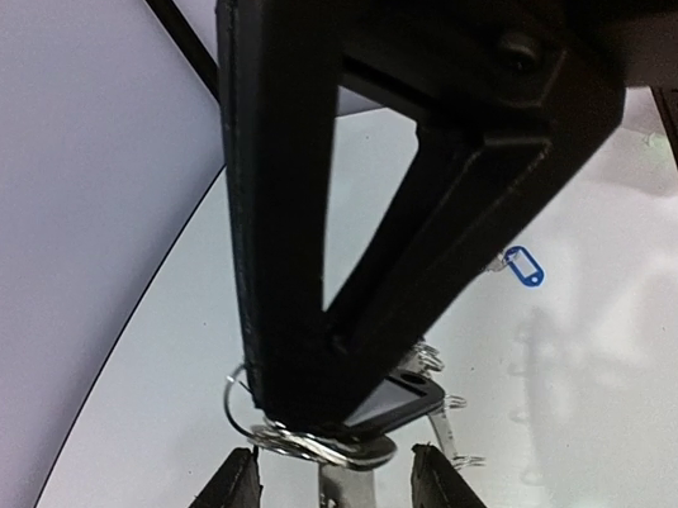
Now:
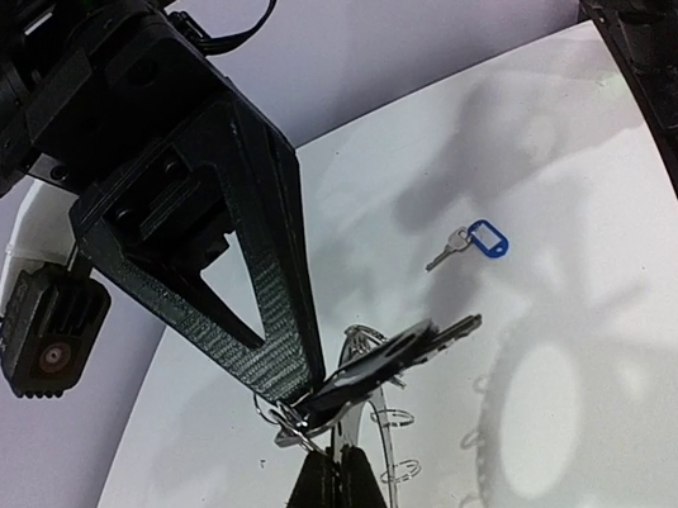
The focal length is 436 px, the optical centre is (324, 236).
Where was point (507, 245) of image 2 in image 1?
[542, 277]
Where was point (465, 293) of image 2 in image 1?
[495, 314]
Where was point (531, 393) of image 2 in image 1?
[548, 422]
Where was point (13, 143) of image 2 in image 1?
moved
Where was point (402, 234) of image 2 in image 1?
hidden
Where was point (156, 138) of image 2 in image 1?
moved
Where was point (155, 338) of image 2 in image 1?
[140, 285]
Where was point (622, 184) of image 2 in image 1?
[656, 247]
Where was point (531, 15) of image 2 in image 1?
hidden
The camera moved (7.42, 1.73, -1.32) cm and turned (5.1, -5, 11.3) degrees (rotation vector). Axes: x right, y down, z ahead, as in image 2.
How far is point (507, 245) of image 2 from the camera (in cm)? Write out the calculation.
Same point in image 1: (542, 277)
Lens distortion: too large to triangulate
Depth ≈ 33.9 cm
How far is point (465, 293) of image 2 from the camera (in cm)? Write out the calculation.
Same point in image 1: (495, 314)
Lens distortion: too large to triangulate
Depth ≈ 34.2 cm
